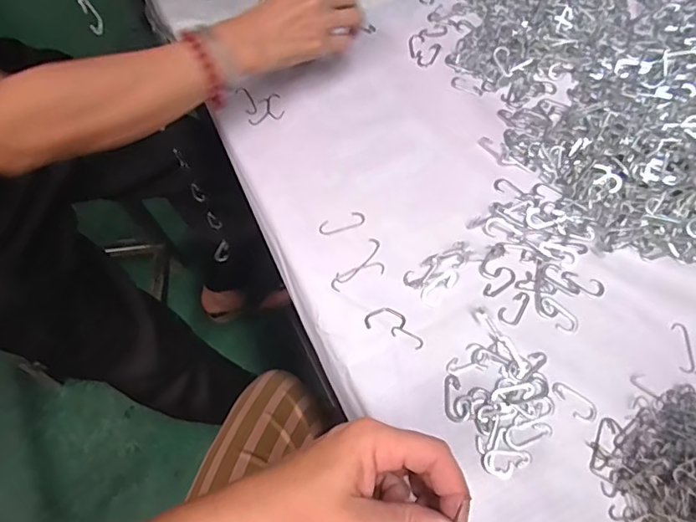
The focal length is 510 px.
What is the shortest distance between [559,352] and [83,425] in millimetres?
1085

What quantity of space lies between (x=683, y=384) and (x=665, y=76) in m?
0.333

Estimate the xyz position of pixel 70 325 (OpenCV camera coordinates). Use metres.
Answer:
(-0.371, 0.087, 0.678)

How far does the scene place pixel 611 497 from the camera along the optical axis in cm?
37.0

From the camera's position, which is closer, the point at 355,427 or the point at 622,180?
the point at 355,427

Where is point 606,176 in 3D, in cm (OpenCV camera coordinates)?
(24.6, -8.0, 48.2)

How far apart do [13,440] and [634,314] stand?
134.5 centimetres

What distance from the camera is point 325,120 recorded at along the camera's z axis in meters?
0.541

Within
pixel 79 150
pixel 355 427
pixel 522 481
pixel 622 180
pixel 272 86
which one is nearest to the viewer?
pixel 355 427

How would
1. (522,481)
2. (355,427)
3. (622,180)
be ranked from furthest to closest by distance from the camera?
(622,180) → (522,481) → (355,427)

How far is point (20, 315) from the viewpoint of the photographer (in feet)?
2.111

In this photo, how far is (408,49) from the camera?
58.9cm

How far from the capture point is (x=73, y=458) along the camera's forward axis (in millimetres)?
1131

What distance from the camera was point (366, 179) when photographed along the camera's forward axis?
508 millimetres

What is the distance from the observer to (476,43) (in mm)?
584

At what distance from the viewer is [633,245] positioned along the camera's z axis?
0.459m

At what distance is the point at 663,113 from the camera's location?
0.506 metres

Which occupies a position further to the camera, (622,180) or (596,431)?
(622,180)

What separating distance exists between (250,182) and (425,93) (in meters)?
0.216

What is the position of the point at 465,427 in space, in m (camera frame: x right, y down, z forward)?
(0.092, 0.130, 0.396)

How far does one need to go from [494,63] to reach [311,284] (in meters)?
0.332

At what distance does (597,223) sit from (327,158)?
0.874ft
